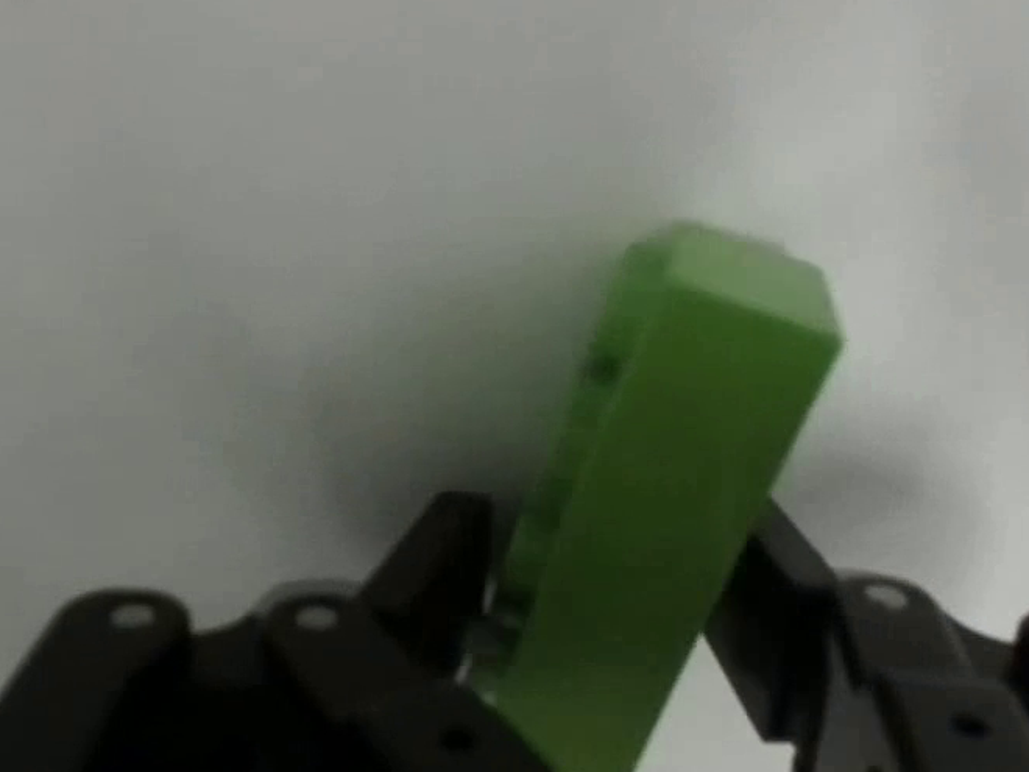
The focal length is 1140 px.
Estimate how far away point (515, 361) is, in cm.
14.2
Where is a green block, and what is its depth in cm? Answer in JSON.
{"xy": [669, 495], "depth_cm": 13.5}
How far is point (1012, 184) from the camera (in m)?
0.15
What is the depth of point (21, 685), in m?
0.11
